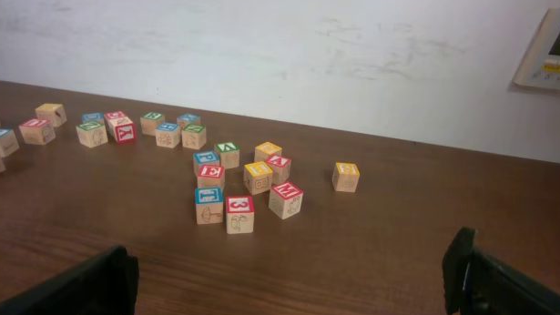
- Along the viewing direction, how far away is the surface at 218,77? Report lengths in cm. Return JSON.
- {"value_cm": 60.7}
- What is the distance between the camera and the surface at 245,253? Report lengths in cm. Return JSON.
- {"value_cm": 31.2}
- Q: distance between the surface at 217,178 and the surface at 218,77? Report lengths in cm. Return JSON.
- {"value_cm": 30.5}
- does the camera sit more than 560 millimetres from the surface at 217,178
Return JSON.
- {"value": false}
